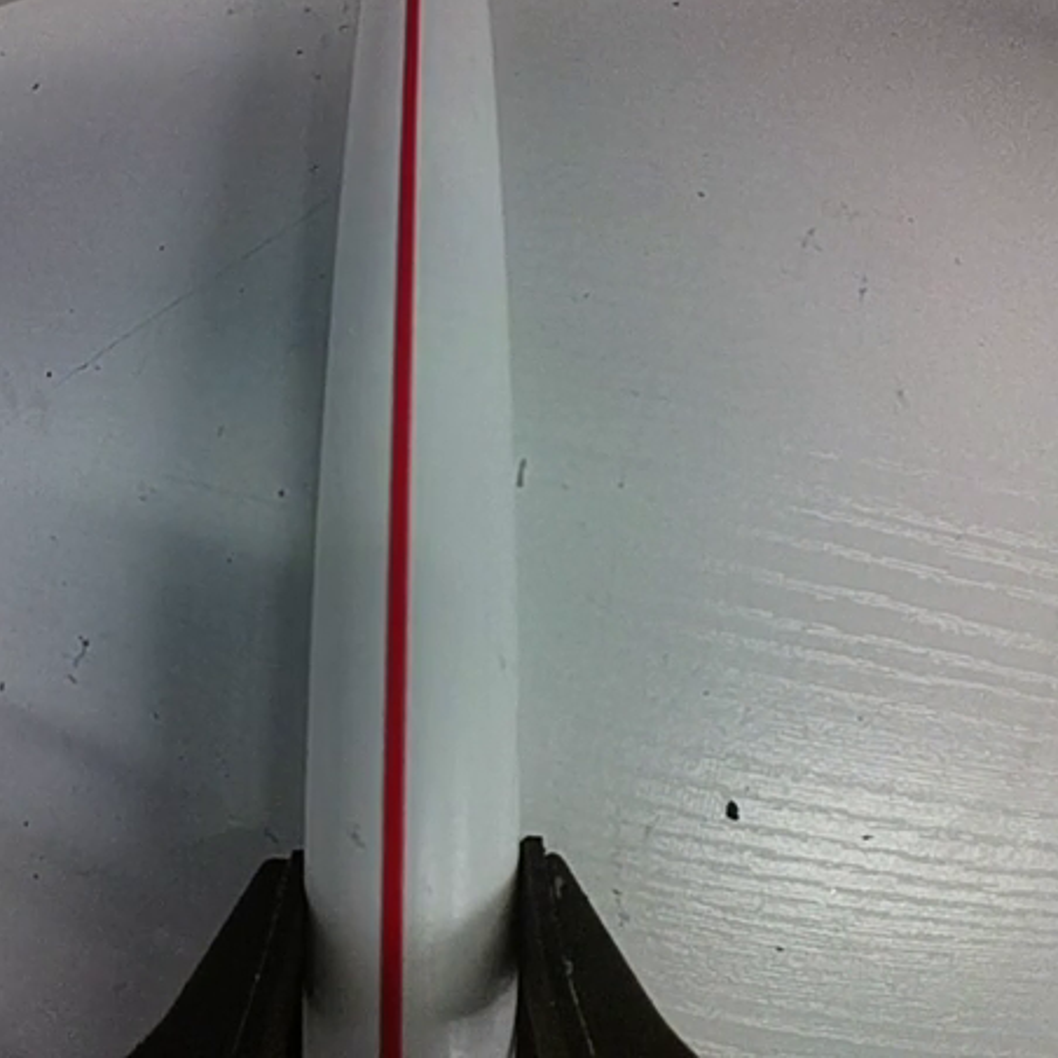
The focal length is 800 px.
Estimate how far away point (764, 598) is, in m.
0.10
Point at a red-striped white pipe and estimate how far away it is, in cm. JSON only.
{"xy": [410, 787], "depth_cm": 8.9}
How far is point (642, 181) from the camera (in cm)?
13.0
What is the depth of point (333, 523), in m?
0.11
